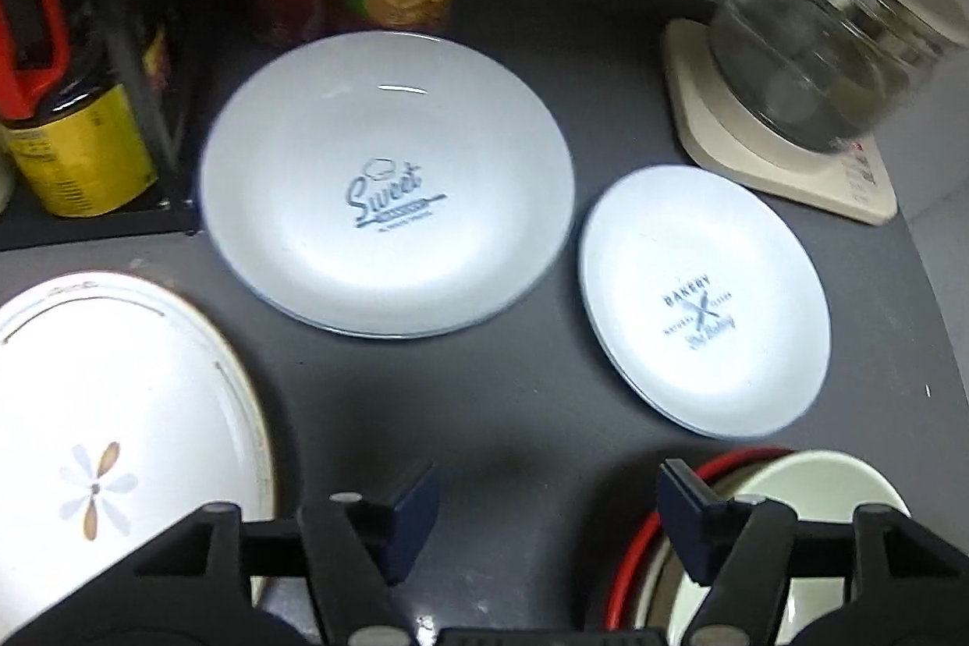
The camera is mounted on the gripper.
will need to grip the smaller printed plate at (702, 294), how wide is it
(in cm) 17.7 centimeters
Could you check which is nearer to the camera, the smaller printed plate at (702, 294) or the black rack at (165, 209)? The black rack
